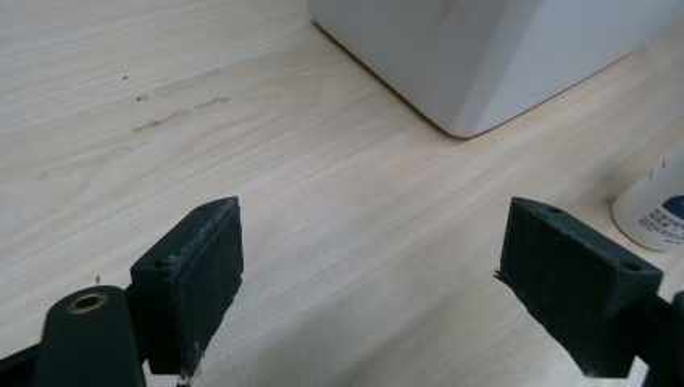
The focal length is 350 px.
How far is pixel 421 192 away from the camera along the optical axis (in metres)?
0.17

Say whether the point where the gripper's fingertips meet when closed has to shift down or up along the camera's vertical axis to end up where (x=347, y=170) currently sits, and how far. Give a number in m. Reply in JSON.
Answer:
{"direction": "up", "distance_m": 0.019}

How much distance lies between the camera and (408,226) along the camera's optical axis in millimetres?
158

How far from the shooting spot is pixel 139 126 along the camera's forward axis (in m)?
0.18

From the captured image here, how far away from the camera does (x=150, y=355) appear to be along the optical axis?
0.219 feet

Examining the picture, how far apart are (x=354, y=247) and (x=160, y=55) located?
17.9 centimetres

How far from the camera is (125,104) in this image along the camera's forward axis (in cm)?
19.4

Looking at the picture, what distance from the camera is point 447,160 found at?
0.18 m

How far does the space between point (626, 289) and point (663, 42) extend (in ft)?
1.05

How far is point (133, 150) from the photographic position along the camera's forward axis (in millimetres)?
175

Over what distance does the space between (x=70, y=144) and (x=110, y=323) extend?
6.37 inches

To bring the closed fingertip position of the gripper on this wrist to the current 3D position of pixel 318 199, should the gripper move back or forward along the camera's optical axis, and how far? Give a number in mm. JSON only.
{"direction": "forward", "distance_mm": 50}

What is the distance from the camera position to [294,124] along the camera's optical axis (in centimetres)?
19.2

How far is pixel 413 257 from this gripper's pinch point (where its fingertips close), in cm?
4.6

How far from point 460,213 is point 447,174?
23 mm

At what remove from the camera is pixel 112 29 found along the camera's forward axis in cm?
23.6

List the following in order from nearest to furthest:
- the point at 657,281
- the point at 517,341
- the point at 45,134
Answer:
the point at 657,281 → the point at 517,341 → the point at 45,134

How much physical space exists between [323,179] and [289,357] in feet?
0.26

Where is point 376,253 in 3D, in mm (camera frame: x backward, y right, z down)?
(-150, 15, 26)

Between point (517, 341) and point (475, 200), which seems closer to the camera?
point (517, 341)

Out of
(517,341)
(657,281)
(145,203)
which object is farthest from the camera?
(145,203)

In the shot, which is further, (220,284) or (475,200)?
(475,200)

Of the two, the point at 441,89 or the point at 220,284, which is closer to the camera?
the point at 220,284

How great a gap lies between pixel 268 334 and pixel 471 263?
0.288 ft

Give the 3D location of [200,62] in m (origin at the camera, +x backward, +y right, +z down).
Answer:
(-0.220, -0.089, -0.083)

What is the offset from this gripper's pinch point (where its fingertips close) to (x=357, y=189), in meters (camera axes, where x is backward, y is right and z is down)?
(-0.055, -0.002, -0.010)

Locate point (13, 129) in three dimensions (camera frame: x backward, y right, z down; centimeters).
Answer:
(-17.9, -16.9, -3.3)
